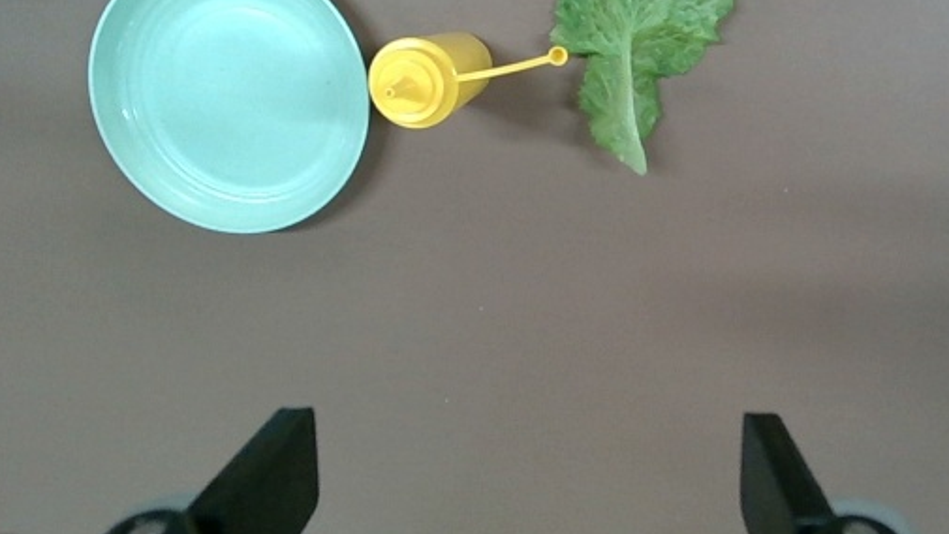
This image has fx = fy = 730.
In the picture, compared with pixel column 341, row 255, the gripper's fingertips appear lower.
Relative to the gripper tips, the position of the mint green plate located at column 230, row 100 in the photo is higher.
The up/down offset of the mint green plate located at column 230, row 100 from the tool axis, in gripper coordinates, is 0.064 m up.
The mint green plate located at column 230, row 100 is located 0.446 m from the end effector's fingertips.
